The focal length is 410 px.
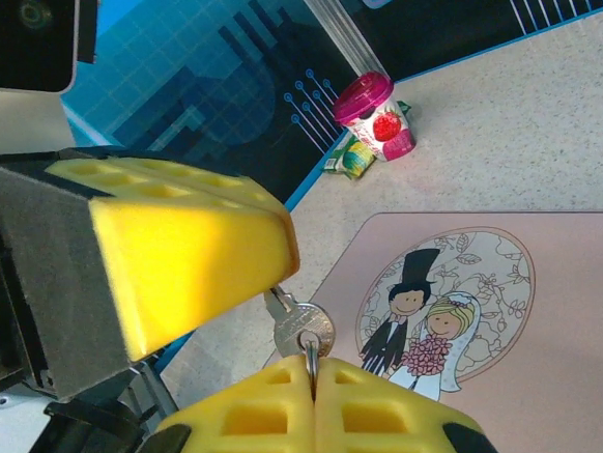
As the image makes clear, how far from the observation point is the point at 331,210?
0.624 meters

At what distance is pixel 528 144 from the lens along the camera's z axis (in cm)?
42.3

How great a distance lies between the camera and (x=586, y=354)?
0.169 meters

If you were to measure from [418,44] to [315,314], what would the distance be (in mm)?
807

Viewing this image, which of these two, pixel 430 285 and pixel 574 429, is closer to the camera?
pixel 574 429

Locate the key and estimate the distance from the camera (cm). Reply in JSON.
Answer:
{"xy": [303, 329], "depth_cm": 9.1}

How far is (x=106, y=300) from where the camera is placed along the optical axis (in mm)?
82

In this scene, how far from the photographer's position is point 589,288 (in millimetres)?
188

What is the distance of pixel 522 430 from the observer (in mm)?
165

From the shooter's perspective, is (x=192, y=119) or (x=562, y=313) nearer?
(x=562, y=313)

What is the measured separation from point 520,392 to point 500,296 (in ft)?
0.181

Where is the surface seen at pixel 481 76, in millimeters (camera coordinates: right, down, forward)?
(272, -228, 607)

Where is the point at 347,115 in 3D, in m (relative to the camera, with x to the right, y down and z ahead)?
(0.064, -0.155, 0.566)

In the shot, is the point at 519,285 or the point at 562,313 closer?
the point at 562,313

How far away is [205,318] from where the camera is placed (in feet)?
0.276

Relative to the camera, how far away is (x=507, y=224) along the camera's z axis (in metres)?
0.250

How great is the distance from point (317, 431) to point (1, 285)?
9.4cm

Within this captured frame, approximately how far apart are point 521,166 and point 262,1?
0.584m
